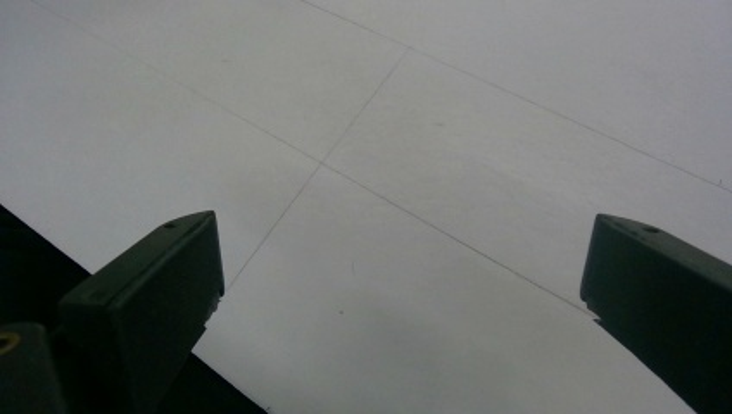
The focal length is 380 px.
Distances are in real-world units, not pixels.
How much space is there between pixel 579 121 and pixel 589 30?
0.07 m

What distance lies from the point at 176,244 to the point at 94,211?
0.16 m

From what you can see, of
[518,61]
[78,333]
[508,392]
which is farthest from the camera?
[518,61]

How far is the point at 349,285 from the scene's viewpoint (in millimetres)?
177

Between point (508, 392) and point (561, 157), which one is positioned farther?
point (561, 157)

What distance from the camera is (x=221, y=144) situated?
0.21 meters

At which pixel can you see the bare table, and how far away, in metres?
[432, 130], 0.206 metres

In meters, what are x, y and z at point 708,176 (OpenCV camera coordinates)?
(0.173, -0.015, 0.188)

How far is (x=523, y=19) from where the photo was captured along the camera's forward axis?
9.10 inches

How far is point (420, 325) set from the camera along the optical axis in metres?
0.17

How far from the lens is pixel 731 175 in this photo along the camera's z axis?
0.19 m

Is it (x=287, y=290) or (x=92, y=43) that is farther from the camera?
(x=92, y=43)

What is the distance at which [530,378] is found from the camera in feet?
0.52

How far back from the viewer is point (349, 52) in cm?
22.7

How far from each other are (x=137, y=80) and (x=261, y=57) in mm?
76

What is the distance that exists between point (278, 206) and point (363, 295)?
63mm

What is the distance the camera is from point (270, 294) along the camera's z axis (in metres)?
0.18

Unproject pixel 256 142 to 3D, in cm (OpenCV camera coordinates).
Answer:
(-6.0, -3.5, 20.7)
